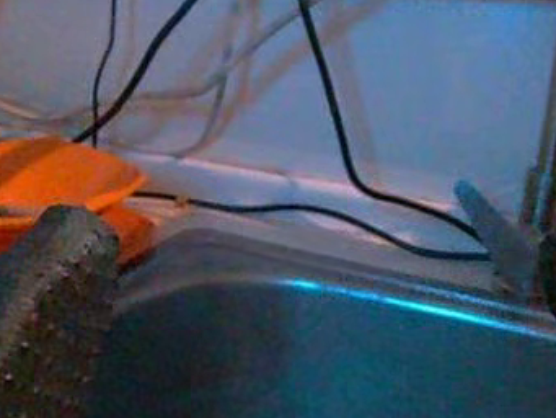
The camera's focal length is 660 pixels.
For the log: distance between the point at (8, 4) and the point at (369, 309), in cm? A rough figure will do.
43
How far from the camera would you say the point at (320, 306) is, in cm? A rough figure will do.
43
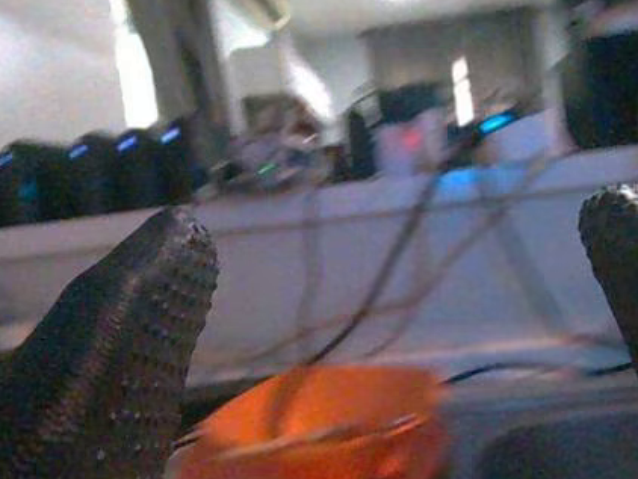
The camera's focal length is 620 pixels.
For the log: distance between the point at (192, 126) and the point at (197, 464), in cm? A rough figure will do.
39
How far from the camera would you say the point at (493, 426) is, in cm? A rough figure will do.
54
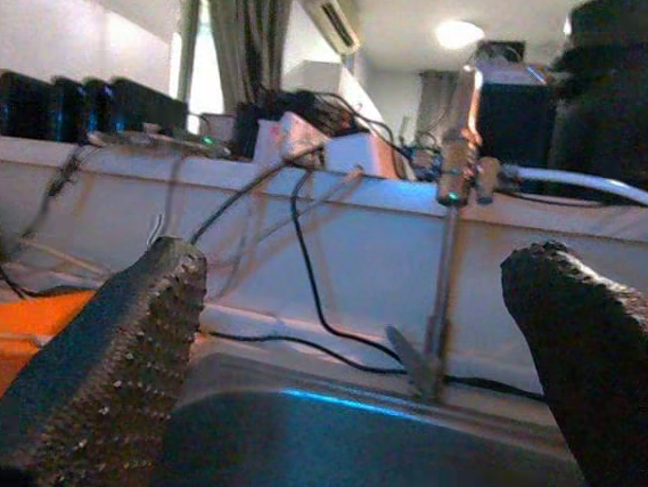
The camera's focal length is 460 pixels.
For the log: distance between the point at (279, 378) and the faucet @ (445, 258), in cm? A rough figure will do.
22
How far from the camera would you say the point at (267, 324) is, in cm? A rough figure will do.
57
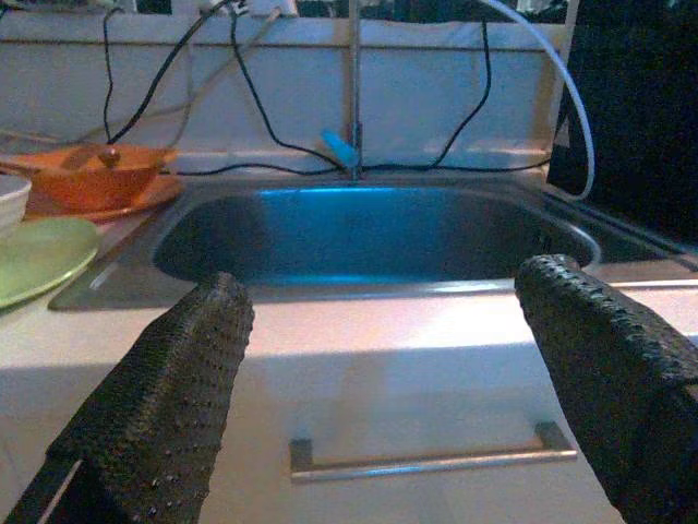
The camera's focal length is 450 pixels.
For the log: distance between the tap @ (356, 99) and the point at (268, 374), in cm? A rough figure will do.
51
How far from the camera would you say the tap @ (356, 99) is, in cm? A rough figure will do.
66
